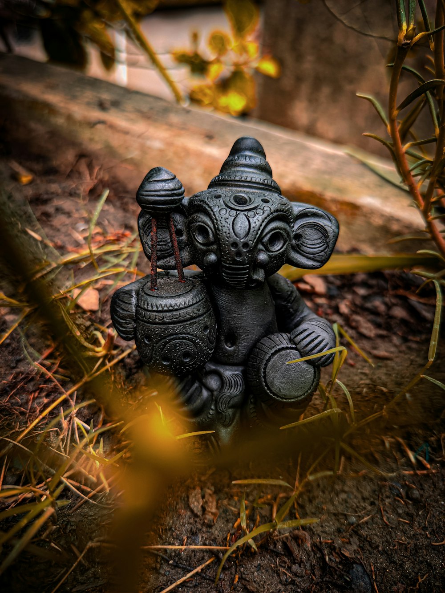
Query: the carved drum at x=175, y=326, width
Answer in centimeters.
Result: 3.5cm
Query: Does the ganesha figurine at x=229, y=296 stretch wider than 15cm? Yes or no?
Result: no
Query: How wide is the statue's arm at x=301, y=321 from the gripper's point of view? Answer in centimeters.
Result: 1.5cm
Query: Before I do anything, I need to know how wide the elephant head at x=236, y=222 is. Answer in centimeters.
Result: 7.1cm
